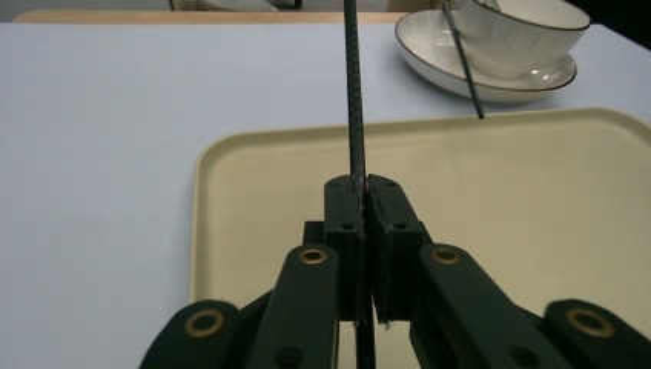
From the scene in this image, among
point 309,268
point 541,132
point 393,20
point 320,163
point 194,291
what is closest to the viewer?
point 309,268

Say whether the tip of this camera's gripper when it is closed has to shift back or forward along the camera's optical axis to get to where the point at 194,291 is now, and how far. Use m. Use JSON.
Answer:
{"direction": "forward", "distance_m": 0.038}

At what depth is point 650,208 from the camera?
0.769 feet

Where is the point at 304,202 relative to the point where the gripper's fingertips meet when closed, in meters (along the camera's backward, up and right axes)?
(-0.096, -0.005, -0.023)

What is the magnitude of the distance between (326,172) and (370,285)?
0.147 m

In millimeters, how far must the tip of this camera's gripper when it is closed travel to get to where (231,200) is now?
113

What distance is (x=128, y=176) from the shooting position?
0.697 ft

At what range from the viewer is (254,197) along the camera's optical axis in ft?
0.680

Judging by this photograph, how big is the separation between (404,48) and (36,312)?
321 mm

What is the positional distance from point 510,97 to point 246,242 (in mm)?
250

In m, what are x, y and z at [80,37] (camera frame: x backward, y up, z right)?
(-0.332, 0.147, -0.246)

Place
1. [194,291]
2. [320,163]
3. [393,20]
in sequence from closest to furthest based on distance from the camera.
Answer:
[194,291] < [320,163] < [393,20]

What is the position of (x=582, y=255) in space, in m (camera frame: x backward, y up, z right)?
(-0.201, -0.044, 0.157)

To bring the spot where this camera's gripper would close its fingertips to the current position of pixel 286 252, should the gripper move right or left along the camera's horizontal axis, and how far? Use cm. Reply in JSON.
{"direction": "left", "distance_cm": 3.1}

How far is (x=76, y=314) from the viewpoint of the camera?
152mm

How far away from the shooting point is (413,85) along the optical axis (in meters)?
0.329

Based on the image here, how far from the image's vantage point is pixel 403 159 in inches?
9.67

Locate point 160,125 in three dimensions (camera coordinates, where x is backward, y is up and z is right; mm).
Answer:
(-251, 44, -124)

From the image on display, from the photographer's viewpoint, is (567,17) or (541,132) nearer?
(541,132)

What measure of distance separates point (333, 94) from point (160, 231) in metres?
0.187

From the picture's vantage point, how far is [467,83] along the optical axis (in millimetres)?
280

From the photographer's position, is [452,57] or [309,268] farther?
[452,57]

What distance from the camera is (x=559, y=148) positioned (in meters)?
0.274

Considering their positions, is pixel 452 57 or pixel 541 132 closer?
pixel 541 132

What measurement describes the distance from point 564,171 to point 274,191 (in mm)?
221

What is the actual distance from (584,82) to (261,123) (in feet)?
1.195

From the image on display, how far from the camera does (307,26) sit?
1.323ft
